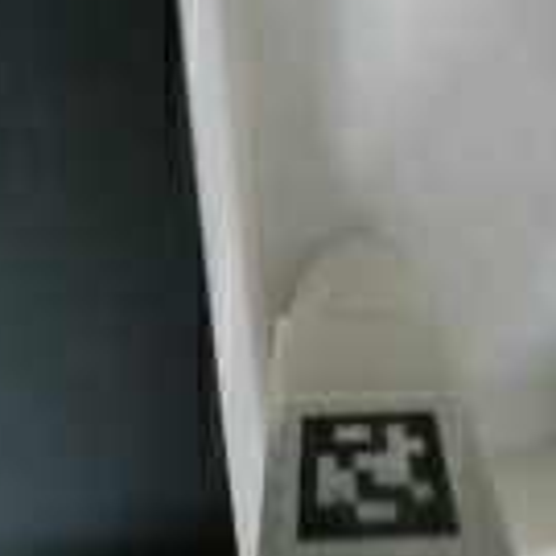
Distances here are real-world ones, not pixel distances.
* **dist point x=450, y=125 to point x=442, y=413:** 6.2 cm
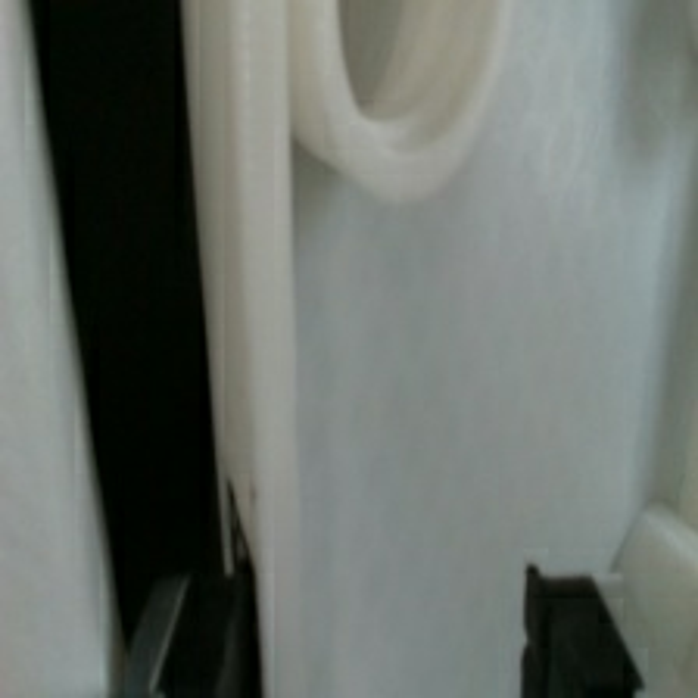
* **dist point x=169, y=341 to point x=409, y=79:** 4.9 cm
